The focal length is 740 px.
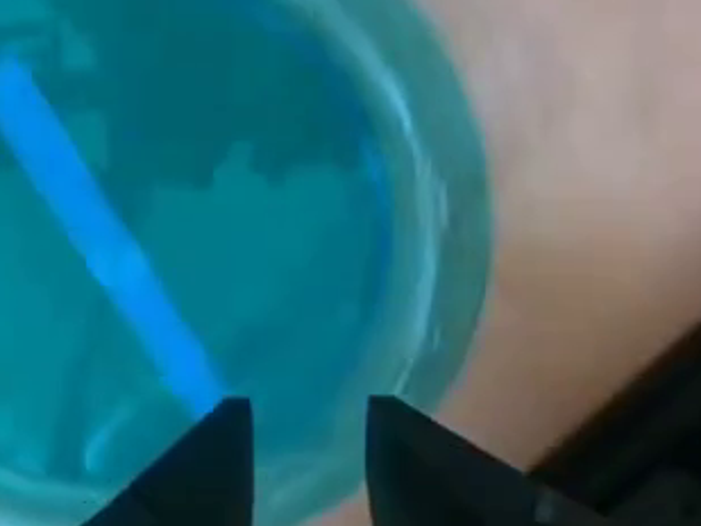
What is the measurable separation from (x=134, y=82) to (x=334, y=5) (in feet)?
0.139

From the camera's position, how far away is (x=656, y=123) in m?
0.175

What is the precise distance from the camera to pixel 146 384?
6.87 inches

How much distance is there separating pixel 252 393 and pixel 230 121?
2.69 inches

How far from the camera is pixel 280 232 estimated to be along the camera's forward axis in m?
0.165

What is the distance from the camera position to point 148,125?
150 mm

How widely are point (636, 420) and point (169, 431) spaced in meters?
0.118

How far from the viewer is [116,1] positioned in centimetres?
13.8

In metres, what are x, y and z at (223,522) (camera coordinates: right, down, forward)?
(-0.012, 0.024, 0.067)

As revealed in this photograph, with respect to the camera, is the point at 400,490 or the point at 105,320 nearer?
the point at 400,490

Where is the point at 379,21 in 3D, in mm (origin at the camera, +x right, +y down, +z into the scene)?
(5, -48, 151)

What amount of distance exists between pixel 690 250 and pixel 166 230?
12.5cm

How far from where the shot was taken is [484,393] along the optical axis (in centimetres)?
19.8

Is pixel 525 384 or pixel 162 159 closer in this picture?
pixel 162 159

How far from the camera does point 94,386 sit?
172 mm

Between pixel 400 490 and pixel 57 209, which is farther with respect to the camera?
pixel 57 209

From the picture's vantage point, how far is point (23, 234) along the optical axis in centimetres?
15.4
